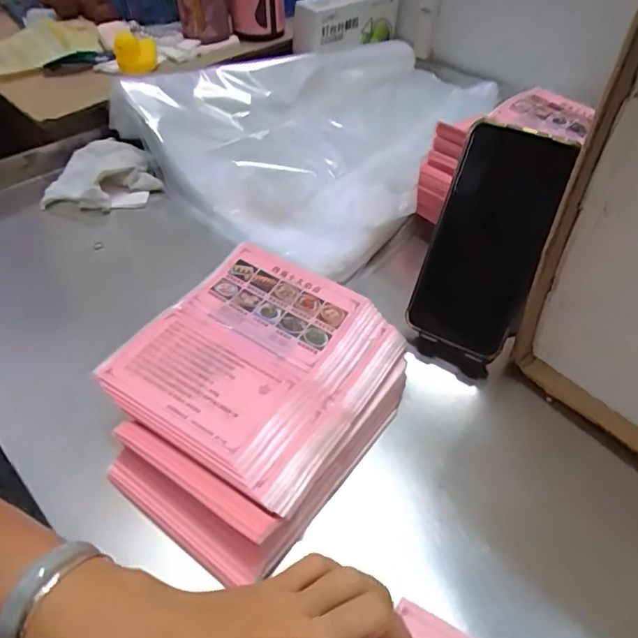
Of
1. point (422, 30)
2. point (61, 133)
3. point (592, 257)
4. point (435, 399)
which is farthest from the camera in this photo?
point (422, 30)

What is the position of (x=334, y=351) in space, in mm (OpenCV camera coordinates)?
(11, 23, 369)

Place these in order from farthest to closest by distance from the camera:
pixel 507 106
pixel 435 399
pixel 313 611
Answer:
pixel 507 106
pixel 435 399
pixel 313 611

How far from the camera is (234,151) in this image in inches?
20.03

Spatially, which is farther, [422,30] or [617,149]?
[422,30]

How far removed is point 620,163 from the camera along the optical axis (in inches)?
11.31

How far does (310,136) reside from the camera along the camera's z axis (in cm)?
57.3

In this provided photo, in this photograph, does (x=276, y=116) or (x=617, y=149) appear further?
(x=276, y=116)

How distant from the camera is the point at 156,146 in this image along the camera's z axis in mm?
580

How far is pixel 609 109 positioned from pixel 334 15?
502mm

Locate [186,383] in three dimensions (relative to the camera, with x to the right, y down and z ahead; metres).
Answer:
(-0.087, 0.042, 0.340)

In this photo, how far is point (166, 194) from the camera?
568mm

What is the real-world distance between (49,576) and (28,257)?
1.490 feet

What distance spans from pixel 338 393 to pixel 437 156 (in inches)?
10.79

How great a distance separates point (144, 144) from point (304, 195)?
232mm

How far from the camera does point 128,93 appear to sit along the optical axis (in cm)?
55.6

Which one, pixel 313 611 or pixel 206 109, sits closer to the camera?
pixel 313 611

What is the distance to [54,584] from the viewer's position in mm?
244

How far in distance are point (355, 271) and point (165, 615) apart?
0.313 metres

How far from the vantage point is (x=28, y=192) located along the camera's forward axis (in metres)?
0.543

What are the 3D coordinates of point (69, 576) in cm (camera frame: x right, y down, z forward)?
(-11.9, 12.3, 24.8)

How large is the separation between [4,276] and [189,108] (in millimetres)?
292

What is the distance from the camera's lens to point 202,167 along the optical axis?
0.525 metres
